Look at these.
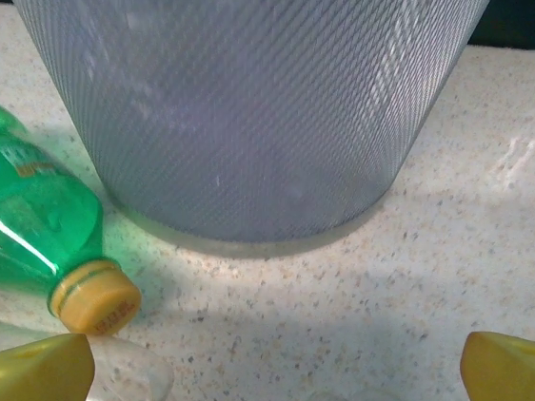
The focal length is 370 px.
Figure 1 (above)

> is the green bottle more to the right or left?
left
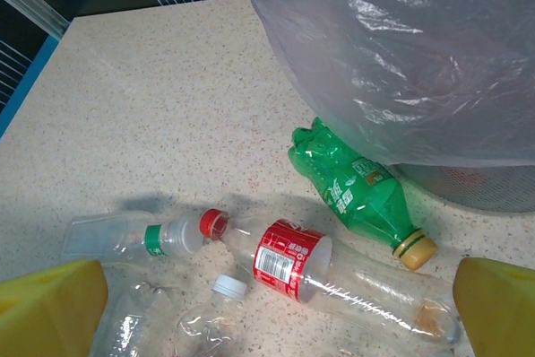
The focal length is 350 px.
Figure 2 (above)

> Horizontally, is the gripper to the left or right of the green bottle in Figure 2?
left
